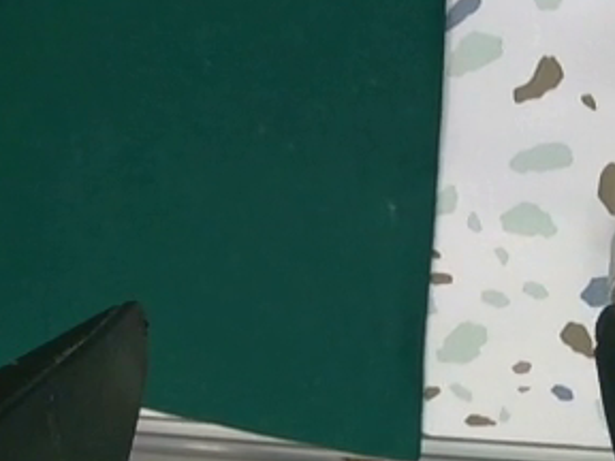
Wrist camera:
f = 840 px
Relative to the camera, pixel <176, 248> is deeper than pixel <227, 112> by 4.9 centimetres.
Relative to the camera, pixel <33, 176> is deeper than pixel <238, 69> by 6.1 centimetres.
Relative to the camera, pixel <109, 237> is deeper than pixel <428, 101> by 8.5 centimetres.
